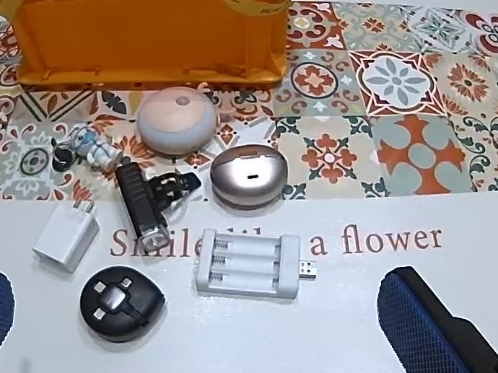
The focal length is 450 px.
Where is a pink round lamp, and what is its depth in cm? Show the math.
Pixel: (176, 120)
Opposite edges: (136, 122), (216, 122)
Apparent span = 216 - 136 = 80 px
Physical span ≈ 7.3 cm
Distance = focal length · physical span / apparent span = 450 · 7.3 / 80 = 41.1 cm
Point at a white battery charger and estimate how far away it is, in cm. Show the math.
Pixel: (250, 264)
Opposite edges: (198, 259), (315, 268)
Apparent span = √((315 - 198)² + (268 - 259)²) = 117 px
Physical span ≈ 9.0 cm
Distance = focal length · physical span / apparent span = 450 · 9.0 / 117 = 34.6 cm
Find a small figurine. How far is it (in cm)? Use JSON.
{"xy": [93, 150], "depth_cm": 39.4}
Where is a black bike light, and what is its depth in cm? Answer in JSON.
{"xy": [142, 203], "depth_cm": 34.4}
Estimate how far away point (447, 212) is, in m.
0.344
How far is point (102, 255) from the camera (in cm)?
35.0
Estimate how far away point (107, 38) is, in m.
0.421
